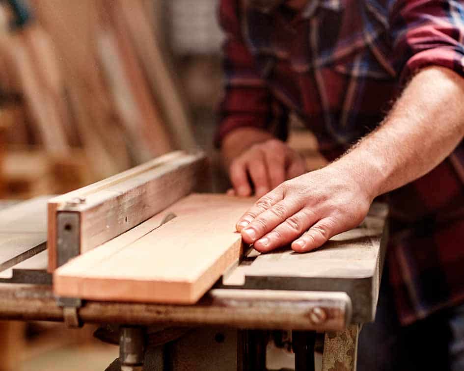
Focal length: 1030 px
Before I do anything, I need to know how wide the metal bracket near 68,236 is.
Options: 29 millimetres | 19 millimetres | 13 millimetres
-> 29 millimetres
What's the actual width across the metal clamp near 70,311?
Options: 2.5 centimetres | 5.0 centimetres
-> 2.5 centimetres
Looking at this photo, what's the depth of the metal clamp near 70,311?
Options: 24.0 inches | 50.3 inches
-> 50.3 inches
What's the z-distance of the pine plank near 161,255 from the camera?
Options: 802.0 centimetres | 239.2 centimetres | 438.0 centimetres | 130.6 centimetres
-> 130.6 centimetres
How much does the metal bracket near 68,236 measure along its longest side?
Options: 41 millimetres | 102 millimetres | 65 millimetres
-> 65 millimetres
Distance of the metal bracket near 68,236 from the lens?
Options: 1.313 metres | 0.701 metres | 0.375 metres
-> 1.313 metres
